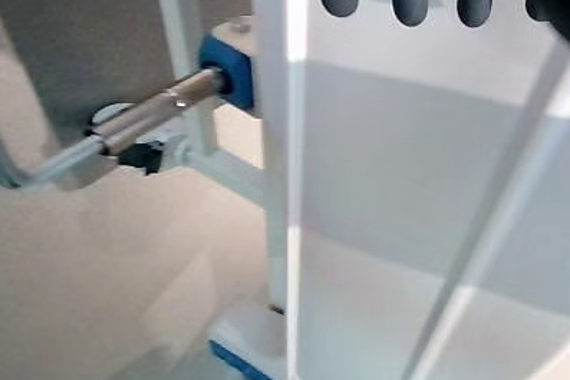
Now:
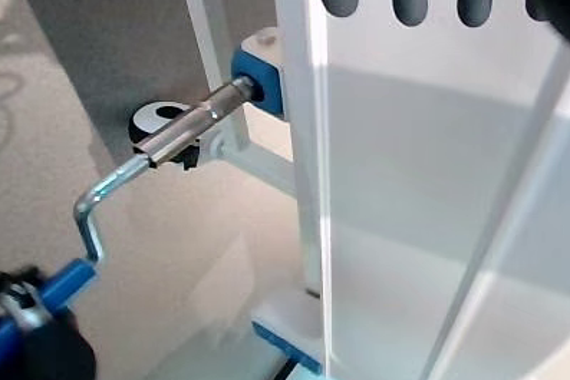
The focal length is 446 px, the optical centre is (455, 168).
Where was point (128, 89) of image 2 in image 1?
[90, 87]
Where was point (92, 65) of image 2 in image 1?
[53, 59]
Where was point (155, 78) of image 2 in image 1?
[121, 77]
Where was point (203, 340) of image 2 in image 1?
[156, 362]
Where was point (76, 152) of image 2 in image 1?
[28, 151]
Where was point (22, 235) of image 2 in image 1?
out of view
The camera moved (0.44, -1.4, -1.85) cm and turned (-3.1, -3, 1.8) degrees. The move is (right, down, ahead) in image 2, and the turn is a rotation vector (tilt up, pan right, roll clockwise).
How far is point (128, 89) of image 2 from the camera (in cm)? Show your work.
Match in image 1: (90, 87)
Lens distortion: small
Corrected for the turn = (90, 87) rotated by (3.1, 3, -1.8) degrees = (121, 76)
Shift in y = 76 - 89 = -13 px
Pixels from centre = 76 - 168 = -92 px
Depth = (focal length * move down - pixels from centre * move ahead) / shift = (446 * (-1.4) - (-92) * (-1.85)) / (-13) = (-624.4 - 170.2) / (-13) = -794.6 / (-13) = 61.1 cm
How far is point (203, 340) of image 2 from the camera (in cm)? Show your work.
Match in image 1: (156, 362)
Lens distortion: small
Corrected for the turn = (156, 362) rotated by (3.1, 3, -1.8) degrees = (200, 337)
Shift in x = 200 - 203 = -3 px, too small to triangulate
Depth: about 104.3 cm
